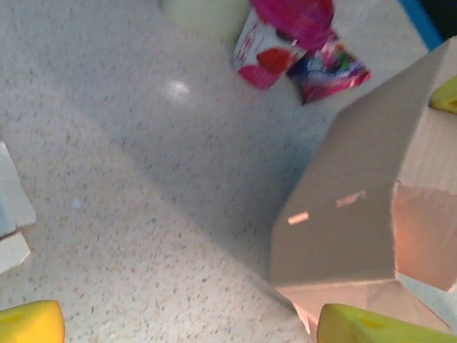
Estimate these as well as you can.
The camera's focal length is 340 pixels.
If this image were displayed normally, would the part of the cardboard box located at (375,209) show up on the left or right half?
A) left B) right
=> B) right
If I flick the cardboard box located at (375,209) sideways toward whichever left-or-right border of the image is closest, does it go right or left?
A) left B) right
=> B) right
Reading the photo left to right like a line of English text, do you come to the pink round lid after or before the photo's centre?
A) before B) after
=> B) after
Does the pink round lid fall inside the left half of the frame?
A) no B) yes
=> A) no
